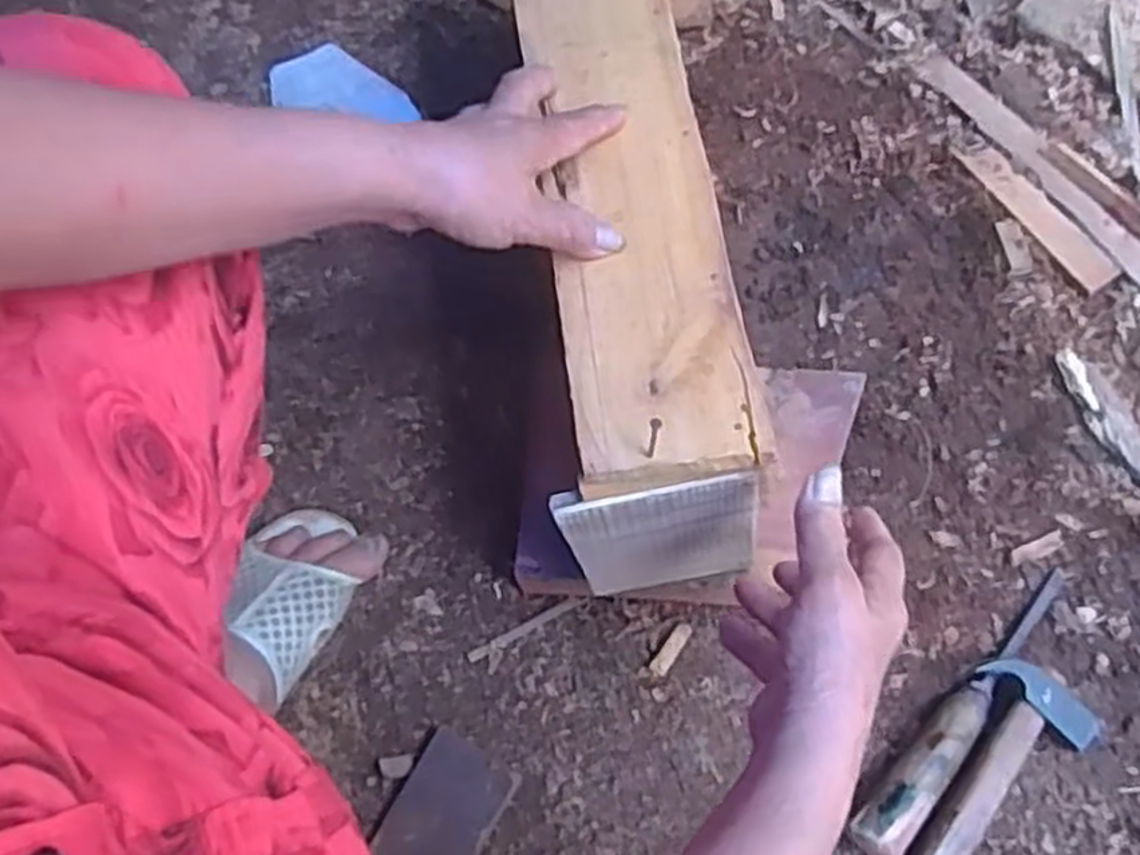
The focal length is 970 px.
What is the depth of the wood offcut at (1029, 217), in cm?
73.0
